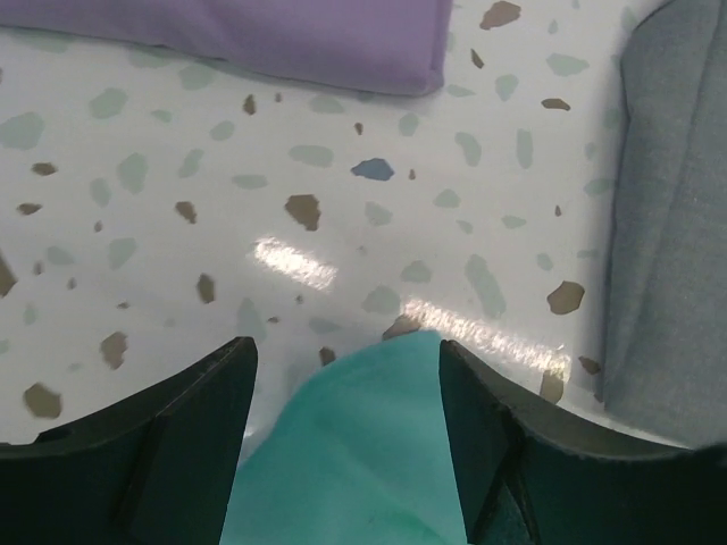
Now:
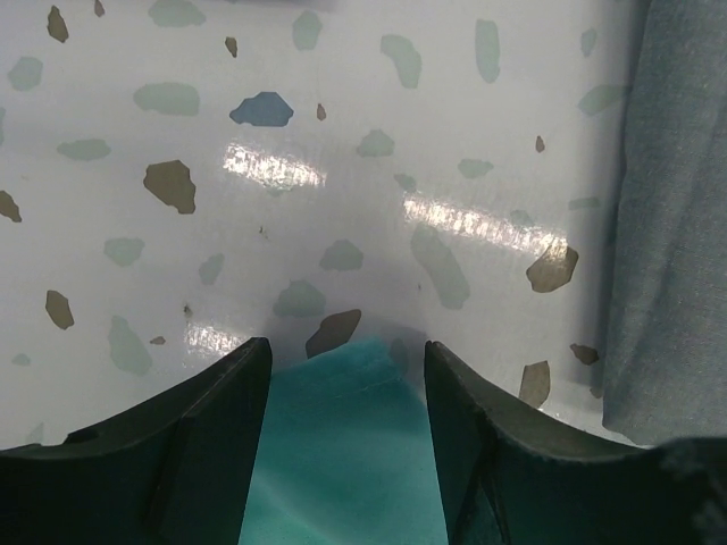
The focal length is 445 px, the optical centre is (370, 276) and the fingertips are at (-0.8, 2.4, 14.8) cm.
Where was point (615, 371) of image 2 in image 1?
[612, 370]
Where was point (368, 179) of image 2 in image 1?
[439, 222]
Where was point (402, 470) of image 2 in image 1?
[441, 443]
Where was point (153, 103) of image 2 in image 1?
[302, 157]
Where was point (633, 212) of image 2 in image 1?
[622, 255]
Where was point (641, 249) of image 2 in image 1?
[628, 279]
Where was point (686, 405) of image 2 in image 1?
[665, 394]
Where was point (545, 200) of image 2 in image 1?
[561, 249]
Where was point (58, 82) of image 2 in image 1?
[242, 138]
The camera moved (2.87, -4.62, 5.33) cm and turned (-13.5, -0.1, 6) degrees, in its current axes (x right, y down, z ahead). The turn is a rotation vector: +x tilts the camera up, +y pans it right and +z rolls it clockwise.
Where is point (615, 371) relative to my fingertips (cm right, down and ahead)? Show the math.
Match in image 1: (612, 370)
Lens distortion: small
Corrected for the turn = (612, 370) rotated by (13.5, 0.1, -6) degrees = (612, 239)
Disparity in y = 239 - 371 = -132 px
Pixels from centre = 239 - 276 = -37 px
Depth = (focal length · move down - pixels from centre · move ahead) / disparity = (445 · (-4.62) - (-37) · 5.33) / (-132) = (-2055.9 - (-197.21)) / (-132) = -1858.69 / (-132) = 14.1 cm
Right of the camera = (x - centre x) · depth / focal length = (615 - 370) · 14.1 / 445 = 7.8 cm
Down from the camera = (y - centre y) · depth / focal length = (371 - 276) · 14.1 / 445 = 3.0 cm
From the fingertips = (right, down, depth) - fingertips = (7.8, 3.0, 14.1) - (-0.8, 2.4, 14.8) = (8.6, 0.6, -0.7) cm
Between the fingers? no
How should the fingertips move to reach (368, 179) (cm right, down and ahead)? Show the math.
Match in image 1: (439, 222)
Lens distortion: small
Corrected for the turn = (439, 222) rotated by (13.5, 0.1, -6) degrees = (432, 103)
Disparity in y = 103 - 179 = -76 px
Pixels from centre = 103 - 276 = -173 px
Depth = (focal length · move down - pixels from centre · move ahead) / disparity = (445 · (-4.62) - (-173) · 5.33) / (-76) = (-2055.9 - (-922.09)) / (-76) = -1133.81 / (-76) = 14.9 cm
Right of the camera = (x - centre x) · depth / focal length = (368 - 370) · 14.9 / 445 = -0.1 cm
Down from the camera = (y - centre y) · depth / focal length = (179 - 276) · 14.9 / 445 = -3.2 cm
From the fingertips = (right, down, depth) - fingertips = (-0.1, -3.2, 14.9) - (-0.8, 2.4, 14.8) = (0.7, -5.6, 0.1) cm
Between the fingers? no
